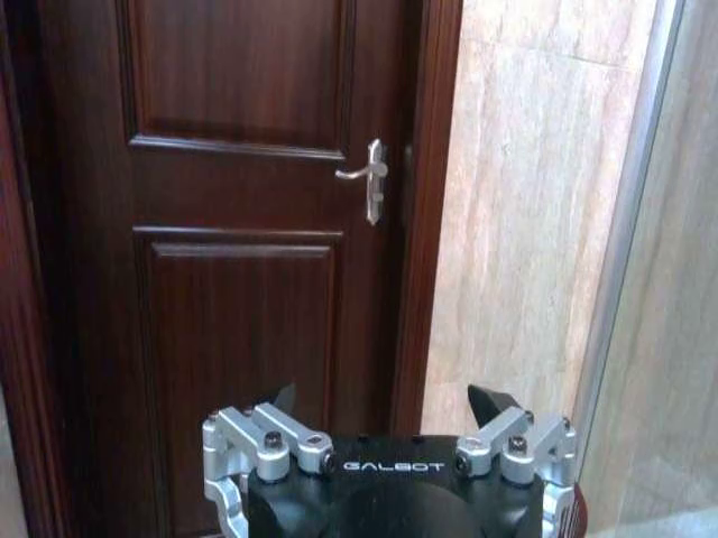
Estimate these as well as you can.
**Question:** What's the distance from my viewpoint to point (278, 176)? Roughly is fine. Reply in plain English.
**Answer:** The estimated depth of point (278, 176) from the camera is 81 cm.

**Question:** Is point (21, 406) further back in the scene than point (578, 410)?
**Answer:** No.

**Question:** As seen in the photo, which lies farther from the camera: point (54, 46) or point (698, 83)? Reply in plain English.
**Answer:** Of point (54, 46) and point (698, 83), the camera is farther from point (698, 83).

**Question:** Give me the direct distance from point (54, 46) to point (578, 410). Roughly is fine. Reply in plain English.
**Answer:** From point (54, 46) to point (578, 410) it is 137 cm.

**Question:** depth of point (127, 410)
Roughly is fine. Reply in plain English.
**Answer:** Along the camera's viewing axis, point (127, 410) is 84 cm out.

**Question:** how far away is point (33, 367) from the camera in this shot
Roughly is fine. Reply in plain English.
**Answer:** Measured from the camera, point (33, 367) is 67 cm away.

